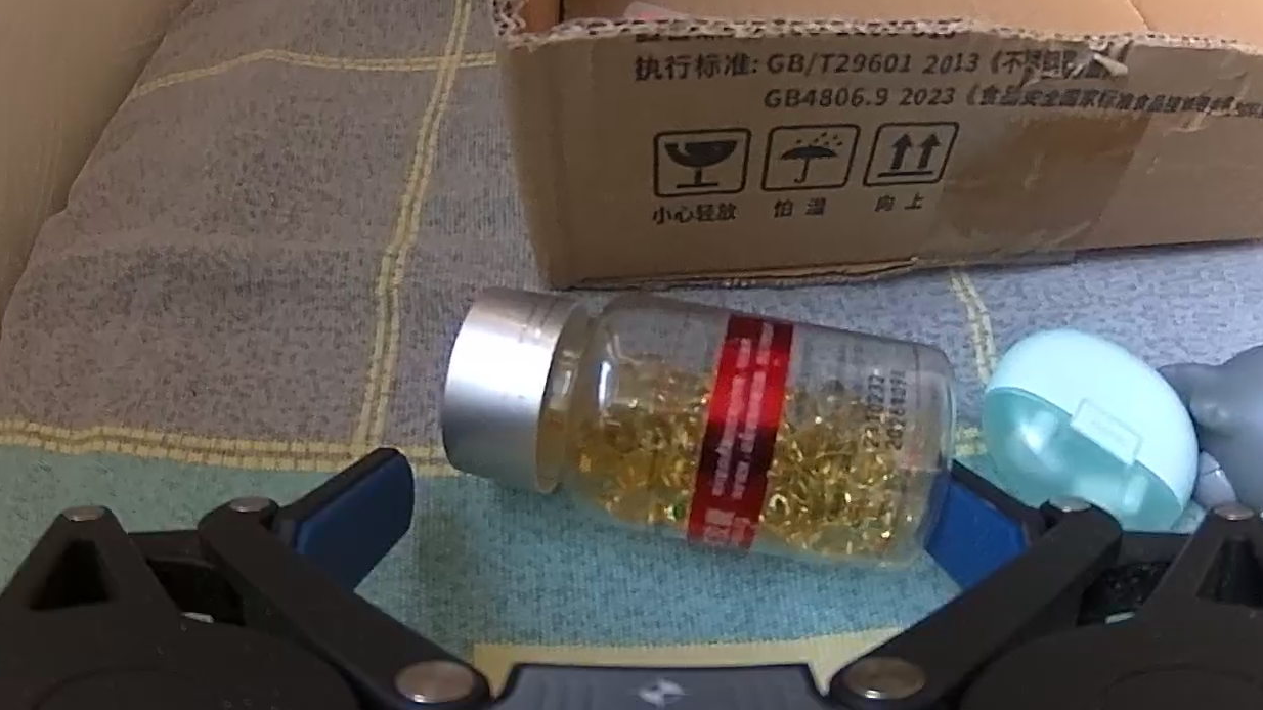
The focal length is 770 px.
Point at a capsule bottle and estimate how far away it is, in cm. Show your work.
Position in the image: (710, 444)
Opposite edges: (447, 378), (943, 468)
Apparent span = sqrt((943 - 447)^2 + (468 - 378)^2) = 504 px
Physical span ≈ 8.9 cm
Distance = focal length * physical span / apparent span = 770 * 8.9 / 504 = 13.6 cm
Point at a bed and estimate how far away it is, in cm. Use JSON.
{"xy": [240, 204], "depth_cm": 20.3}
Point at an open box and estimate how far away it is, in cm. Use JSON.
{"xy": [925, 163], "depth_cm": 16.4}
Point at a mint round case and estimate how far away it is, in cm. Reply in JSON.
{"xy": [1089, 434], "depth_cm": 14.4}
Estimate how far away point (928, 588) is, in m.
0.14
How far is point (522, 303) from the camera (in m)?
0.14
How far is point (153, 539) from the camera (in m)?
0.08
